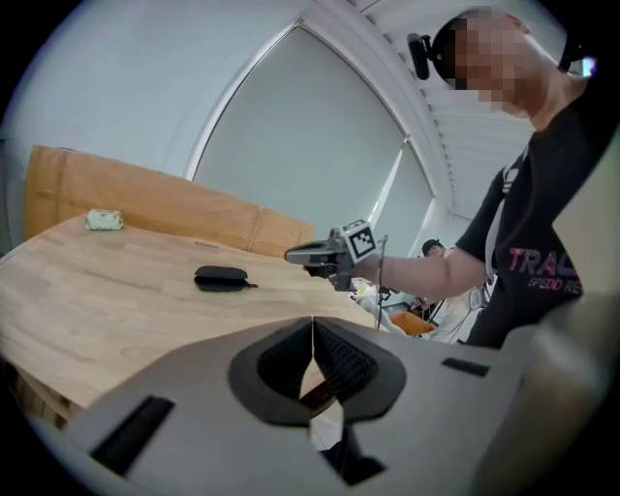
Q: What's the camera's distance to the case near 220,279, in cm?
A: 41.7 cm.
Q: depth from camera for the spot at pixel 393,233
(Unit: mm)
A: 2136 mm.
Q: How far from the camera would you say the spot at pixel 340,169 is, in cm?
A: 123.6 cm.
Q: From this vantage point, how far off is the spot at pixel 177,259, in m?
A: 0.424 m.
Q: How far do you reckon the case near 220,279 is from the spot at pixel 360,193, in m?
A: 1.503 m.
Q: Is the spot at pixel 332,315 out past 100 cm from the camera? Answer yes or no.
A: No.
